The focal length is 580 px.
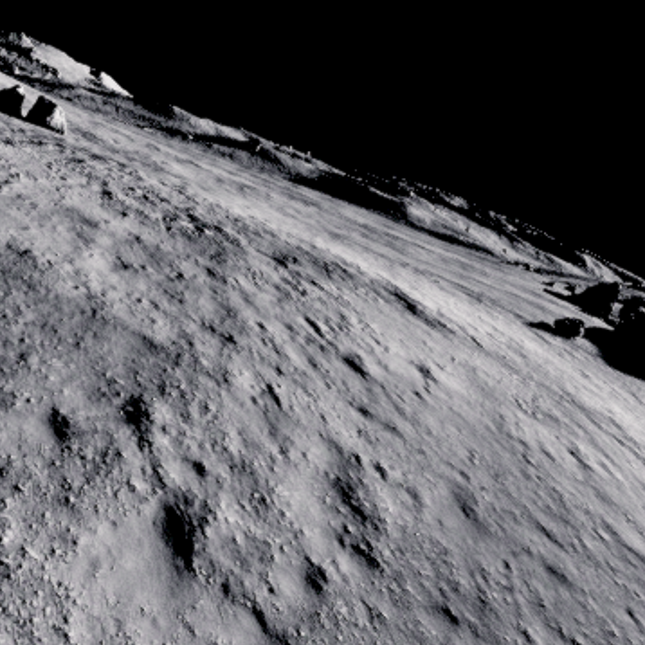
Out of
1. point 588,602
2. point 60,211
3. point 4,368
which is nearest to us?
point 4,368

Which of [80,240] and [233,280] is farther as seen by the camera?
[233,280]

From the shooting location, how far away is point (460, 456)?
42.1 feet

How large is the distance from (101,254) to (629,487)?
15.7 m

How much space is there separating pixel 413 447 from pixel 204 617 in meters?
6.44

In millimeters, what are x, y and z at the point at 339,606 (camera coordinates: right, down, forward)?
(238, 3666, 7732)

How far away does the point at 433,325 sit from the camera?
940 inches

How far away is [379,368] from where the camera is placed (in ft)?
51.0

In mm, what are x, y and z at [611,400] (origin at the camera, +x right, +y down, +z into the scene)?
(13683, 3645, 27045)

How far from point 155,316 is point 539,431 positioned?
11401 millimetres

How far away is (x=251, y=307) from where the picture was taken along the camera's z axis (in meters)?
15.7

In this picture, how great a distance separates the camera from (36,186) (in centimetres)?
1837

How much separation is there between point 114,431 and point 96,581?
2.50 meters

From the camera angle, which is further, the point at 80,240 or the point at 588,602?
the point at 80,240

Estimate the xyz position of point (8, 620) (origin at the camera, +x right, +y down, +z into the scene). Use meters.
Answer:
(-2.95, 2.79, 5.72)

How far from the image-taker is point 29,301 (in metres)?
10.7

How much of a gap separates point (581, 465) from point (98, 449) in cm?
1303

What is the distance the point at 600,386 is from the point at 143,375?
25996 millimetres

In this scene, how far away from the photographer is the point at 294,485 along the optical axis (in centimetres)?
937

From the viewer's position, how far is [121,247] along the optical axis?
15.9 m

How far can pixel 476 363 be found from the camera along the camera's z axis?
20783 mm

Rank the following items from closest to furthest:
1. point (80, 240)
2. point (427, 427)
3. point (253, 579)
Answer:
point (253, 579), point (427, 427), point (80, 240)

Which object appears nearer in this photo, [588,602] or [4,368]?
[4,368]
